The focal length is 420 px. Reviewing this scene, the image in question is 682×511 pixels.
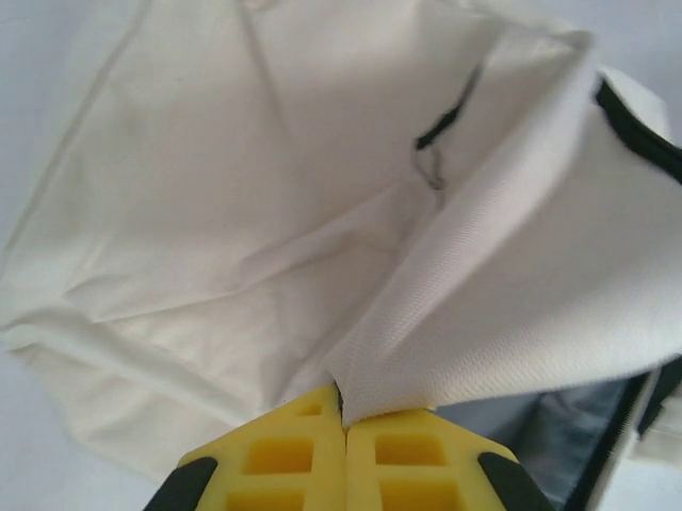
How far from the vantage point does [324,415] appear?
0.078 m

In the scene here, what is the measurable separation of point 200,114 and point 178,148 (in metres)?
0.026

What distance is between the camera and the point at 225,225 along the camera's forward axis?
0.865 ft

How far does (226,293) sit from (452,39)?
0.762 feet

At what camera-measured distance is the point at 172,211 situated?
10.21 inches

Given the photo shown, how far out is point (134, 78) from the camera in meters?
0.294

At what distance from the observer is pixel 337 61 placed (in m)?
0.274

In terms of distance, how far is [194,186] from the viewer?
0.263 m

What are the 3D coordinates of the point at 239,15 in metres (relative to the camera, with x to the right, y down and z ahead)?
(-0.067, -0.156, 0.272)

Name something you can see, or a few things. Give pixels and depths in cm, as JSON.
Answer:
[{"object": "backpack", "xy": [245, 181], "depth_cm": 26.9}]

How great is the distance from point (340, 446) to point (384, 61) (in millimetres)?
269

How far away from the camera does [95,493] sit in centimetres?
25.7

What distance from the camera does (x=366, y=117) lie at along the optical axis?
28.0 cm

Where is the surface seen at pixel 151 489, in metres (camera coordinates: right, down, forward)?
(-0.120, 0.149, 0.261)
